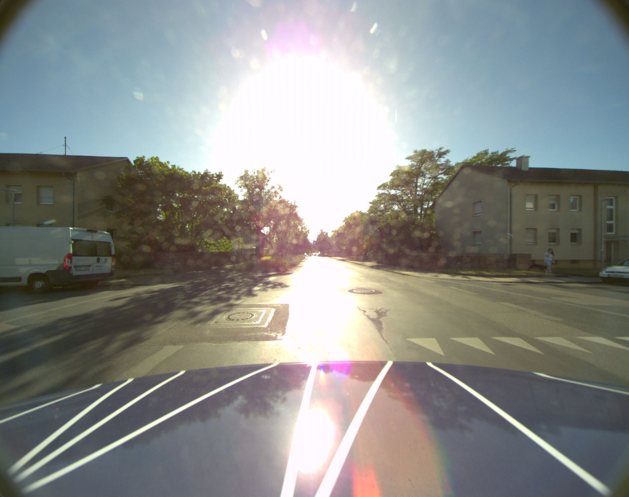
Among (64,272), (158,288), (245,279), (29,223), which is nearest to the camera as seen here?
(64,272)

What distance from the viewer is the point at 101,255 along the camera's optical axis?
9.56 meters

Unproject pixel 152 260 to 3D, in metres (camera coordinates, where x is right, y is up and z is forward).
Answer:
(-11.51, -0.66, 15.56)

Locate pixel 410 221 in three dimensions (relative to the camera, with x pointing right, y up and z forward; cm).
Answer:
(1062, 326, 2483)

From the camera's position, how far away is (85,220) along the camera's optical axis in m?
16.8

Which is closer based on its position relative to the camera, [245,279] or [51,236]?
[51,236]

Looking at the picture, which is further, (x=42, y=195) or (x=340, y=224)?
(x=340, y=224)

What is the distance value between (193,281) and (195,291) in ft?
12.6

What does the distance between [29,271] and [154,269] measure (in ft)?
24.9

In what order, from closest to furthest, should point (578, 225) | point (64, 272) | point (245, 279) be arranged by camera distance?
point (64, 272) → point (245, 279) → point (578, 225)

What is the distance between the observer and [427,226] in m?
21.8

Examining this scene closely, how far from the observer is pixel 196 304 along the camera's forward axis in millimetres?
6769

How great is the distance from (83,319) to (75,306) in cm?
194

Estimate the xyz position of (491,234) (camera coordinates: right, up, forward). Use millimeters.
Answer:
(15405, 1448, 19415)

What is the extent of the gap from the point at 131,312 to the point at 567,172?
116 feet

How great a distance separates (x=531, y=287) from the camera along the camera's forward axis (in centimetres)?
1047

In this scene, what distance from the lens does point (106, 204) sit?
56.9 ft

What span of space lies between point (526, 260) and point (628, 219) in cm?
1117

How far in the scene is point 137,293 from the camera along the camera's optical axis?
8.59 meters

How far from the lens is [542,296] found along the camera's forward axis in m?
8.23

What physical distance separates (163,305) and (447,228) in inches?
1061

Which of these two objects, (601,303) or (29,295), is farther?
(29,295)

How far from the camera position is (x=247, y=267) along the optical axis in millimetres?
17984
